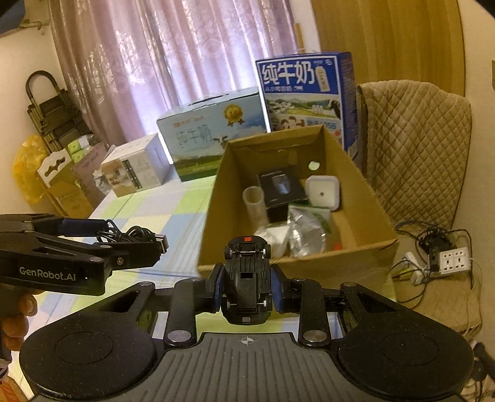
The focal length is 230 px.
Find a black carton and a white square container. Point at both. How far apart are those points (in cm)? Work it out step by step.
Black carton: at (280, 185), depth ≈ 45.5 cm
White square container: at (321, 192), depth ≈ 41.9 cm
Gap in the image plane ≈ 7.6 cm
Depth gap = 45.5 − 41.9 = 3.6 cm
Straight-line distance = √(gap in the image plane² + depth gap²) = √(7.6² + 3.6²) = 8.4 cm
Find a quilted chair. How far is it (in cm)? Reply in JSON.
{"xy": [415, 148], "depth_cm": 53.0}
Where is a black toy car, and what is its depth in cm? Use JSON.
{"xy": [247, 278], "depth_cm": 13.2}
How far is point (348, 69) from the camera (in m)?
0.399
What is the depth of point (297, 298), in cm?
9.3
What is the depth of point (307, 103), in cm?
48.4
